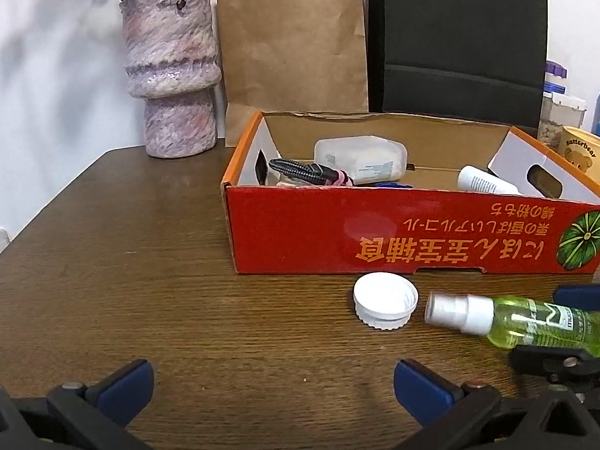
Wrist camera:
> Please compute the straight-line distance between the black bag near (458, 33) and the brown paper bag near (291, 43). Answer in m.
Around 0.234 meters, point to point.
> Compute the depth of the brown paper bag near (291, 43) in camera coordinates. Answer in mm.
The depth is 458 millimeters.
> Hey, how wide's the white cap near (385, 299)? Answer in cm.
Just about 4.1 centimeters.
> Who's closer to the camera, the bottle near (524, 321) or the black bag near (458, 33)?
That would be the bottle.
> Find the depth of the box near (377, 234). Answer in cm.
The box near (377, 234) sits about 25.0 centimeters away.
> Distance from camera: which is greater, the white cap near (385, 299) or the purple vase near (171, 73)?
the purple vase
